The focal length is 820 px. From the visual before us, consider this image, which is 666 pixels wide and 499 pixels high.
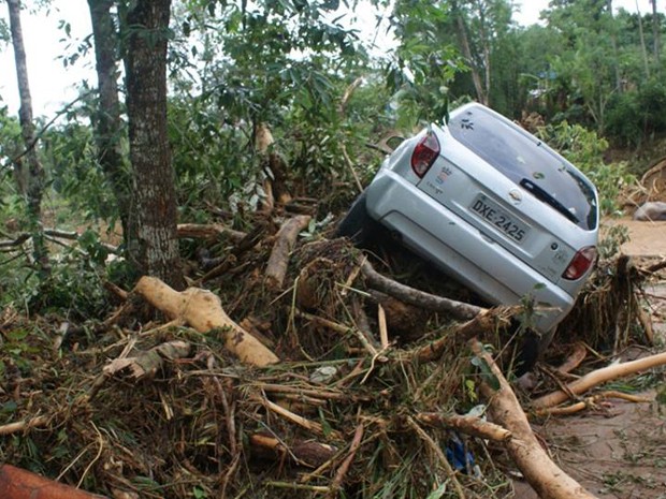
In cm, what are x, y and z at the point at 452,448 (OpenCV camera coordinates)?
(63, 105, 432)

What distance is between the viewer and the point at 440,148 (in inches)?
235

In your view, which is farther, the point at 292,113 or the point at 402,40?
the point at 292,113

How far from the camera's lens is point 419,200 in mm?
5895

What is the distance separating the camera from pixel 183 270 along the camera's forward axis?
6.03 meters

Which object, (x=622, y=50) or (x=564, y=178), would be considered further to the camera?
(x=622, y=50)

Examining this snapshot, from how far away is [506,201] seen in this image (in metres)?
5.88

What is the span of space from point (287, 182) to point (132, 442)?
13.1ft

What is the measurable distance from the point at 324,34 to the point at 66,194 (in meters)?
2.65

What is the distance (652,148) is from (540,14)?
9.42m

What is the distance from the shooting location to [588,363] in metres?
7.12

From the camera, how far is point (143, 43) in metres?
5.38

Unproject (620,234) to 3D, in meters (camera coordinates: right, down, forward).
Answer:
(2.95, -0.15, 8.43)

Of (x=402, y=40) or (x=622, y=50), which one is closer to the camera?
(x=402, y=40)

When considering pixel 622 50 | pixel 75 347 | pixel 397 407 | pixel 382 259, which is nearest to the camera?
pixel 397 407

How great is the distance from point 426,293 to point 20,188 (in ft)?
18.0

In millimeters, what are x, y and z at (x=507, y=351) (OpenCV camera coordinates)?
(1233, 721, 5793)

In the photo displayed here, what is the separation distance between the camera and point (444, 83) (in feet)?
20.6

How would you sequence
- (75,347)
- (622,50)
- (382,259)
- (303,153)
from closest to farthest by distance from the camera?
(75,347), (382,259), (303,153), (622,50)

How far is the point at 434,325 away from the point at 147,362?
6.97 ft

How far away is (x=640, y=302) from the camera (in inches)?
313

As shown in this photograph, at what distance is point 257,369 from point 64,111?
10.3ft

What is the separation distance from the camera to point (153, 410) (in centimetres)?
414
